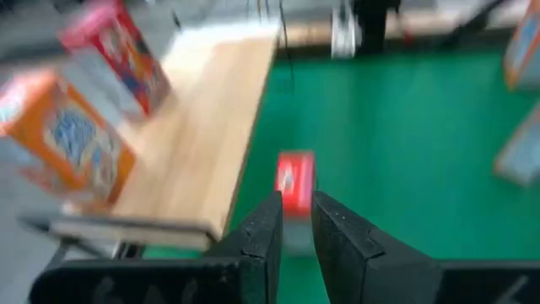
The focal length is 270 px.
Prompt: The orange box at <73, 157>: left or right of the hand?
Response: The answer is left.

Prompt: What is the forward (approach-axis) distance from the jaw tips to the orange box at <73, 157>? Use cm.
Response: Estimated 13.1 centimeters.

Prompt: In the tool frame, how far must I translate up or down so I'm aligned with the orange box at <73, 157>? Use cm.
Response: You'd move 3.0 centimeters down.

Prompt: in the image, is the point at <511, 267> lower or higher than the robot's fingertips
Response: The point at <511, 267> is lower in the image.

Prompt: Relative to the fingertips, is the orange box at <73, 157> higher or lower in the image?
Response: In the image, the orange box at <73, 157> appears higher than the fingertips.

